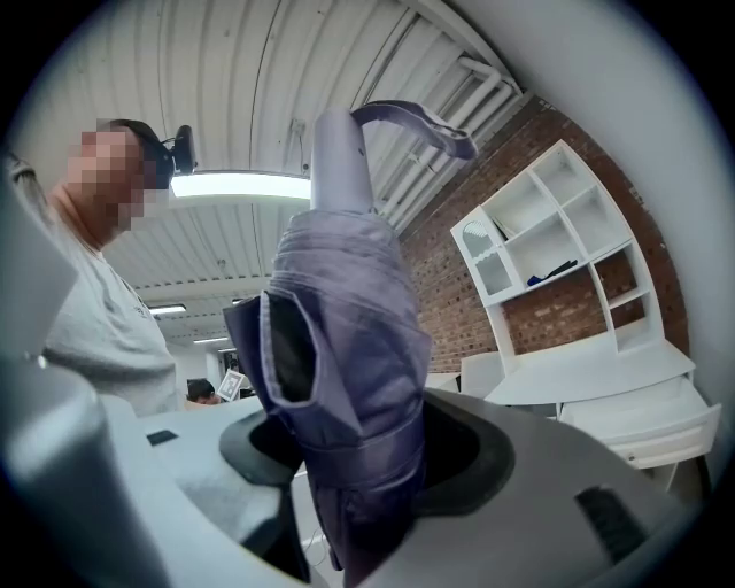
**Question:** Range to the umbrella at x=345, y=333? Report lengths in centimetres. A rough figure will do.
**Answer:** 7 centimetres.

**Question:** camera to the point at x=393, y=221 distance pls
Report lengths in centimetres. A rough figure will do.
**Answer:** 185 centimetres.

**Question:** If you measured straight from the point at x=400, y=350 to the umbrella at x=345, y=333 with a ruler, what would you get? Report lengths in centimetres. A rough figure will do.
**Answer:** 3 centimetres.

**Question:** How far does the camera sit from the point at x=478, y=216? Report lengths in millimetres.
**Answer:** 997 millimetres.

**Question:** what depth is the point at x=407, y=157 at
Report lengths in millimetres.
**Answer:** 1456 millimetres.

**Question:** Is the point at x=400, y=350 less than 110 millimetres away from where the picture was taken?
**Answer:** Yes.

